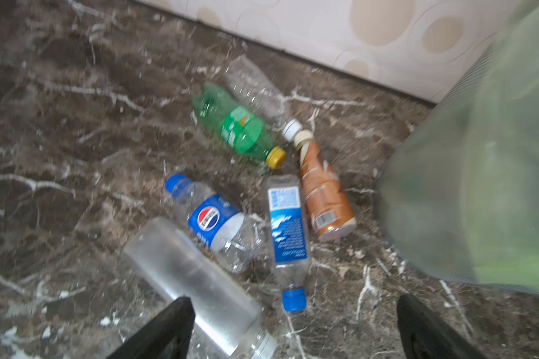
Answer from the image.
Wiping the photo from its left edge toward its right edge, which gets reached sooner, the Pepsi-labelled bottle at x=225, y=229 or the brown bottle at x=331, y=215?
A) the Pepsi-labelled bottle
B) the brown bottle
A) the Pepsi-labelled bottle
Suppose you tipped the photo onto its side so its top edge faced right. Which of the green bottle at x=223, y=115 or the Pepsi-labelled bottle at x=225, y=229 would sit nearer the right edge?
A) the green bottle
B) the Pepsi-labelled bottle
A) the green bottle
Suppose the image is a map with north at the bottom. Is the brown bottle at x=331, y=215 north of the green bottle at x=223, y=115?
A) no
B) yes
B) yes
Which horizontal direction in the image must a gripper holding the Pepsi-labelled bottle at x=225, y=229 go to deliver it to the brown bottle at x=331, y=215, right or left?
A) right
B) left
A) right
